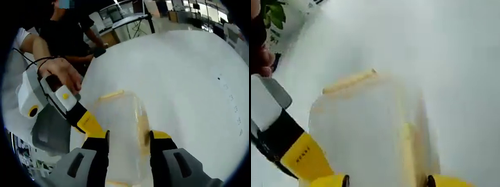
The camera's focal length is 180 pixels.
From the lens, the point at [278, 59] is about 51.9 cm away.
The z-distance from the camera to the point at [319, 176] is 10.3 cm.
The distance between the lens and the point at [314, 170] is 10.2 cm.
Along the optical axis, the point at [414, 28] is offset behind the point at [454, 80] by 6.7 cm.
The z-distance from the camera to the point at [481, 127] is 15.1 cm.
